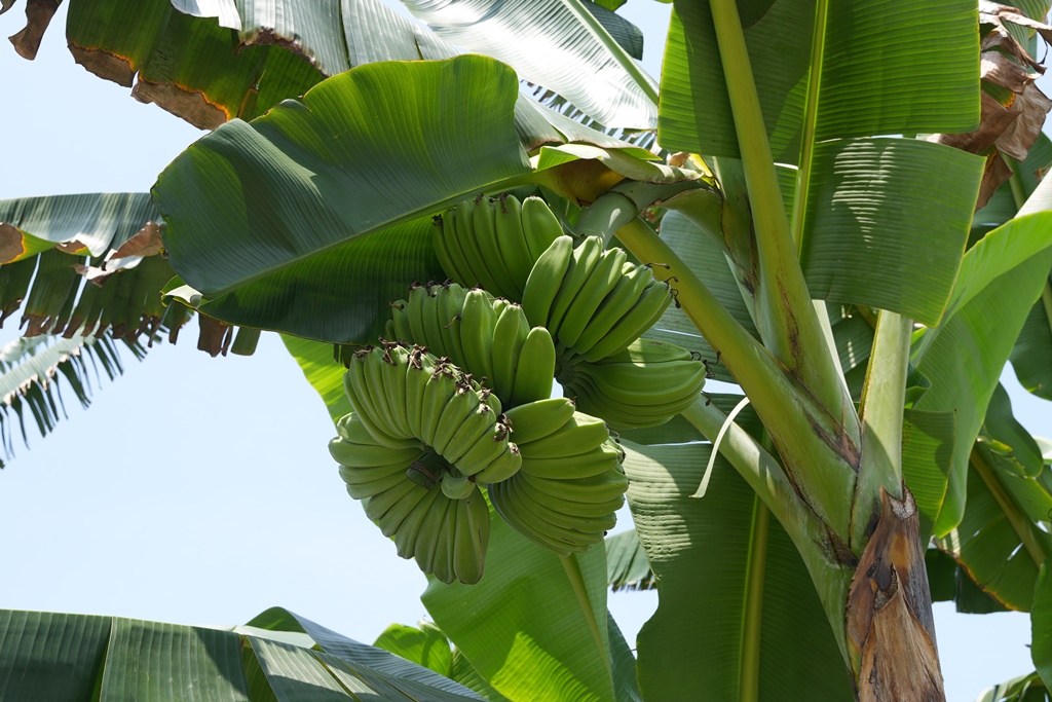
the unripe banana near 573,280 breadth: 0.03 metres.
width of the drooping leaf near 338,191: 0.30 metres.
more distant of the green stalk near 765,390 / the drooping leaf near 338,191: The green stalk.
measured distance the unripe banana near 573,280 to the banana bunch near 424,454: 0.31 metres.
the green banana near 571,505 depth: 1.91 metres.
